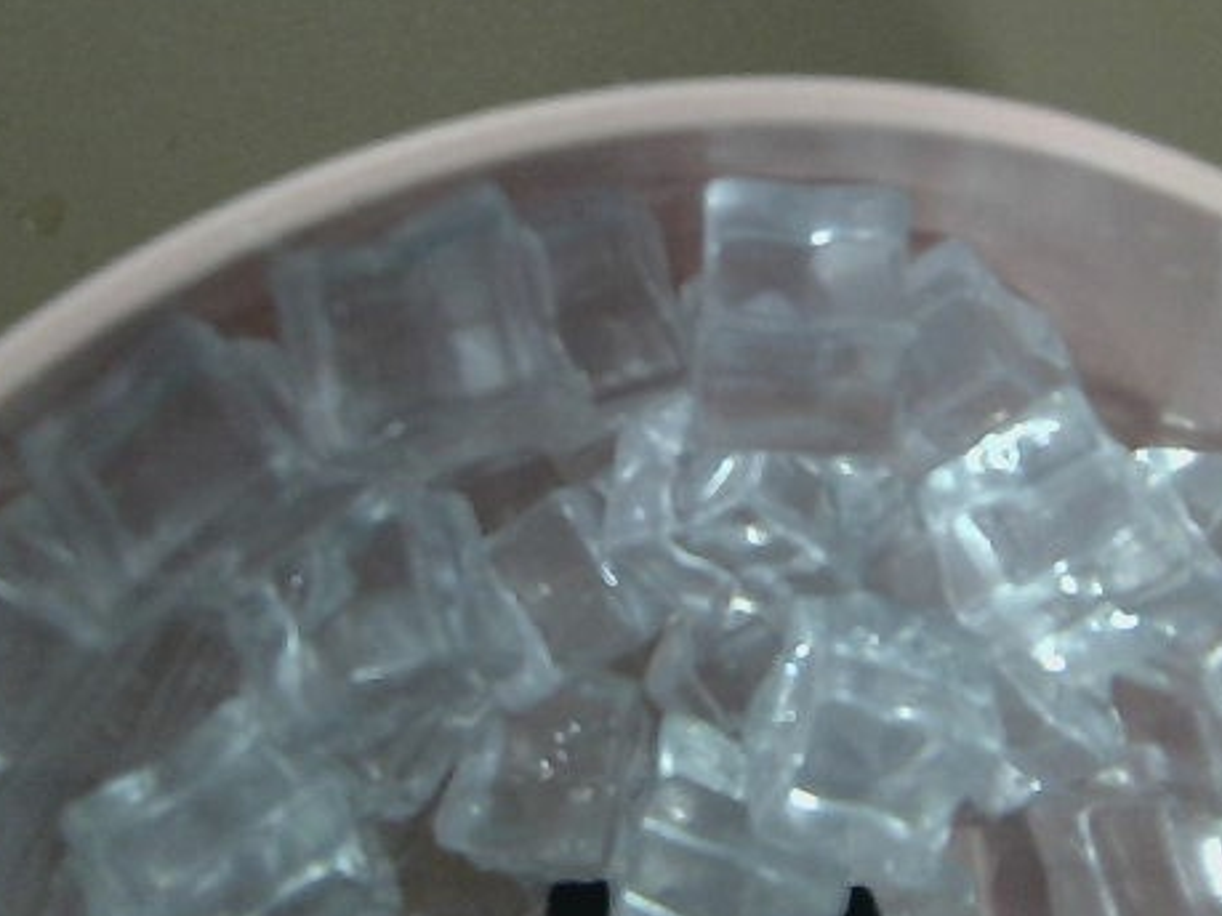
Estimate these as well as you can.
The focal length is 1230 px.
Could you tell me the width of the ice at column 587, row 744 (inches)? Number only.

0.8

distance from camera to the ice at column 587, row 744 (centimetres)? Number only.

15.1

